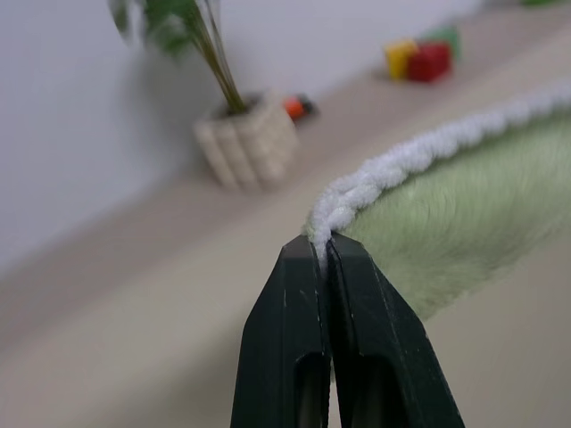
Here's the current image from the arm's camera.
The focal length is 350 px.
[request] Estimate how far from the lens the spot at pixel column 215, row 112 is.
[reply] around 0.421 meters
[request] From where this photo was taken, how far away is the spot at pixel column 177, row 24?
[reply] around 0.316 meters
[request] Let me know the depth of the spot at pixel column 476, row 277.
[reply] around 0.114 meters
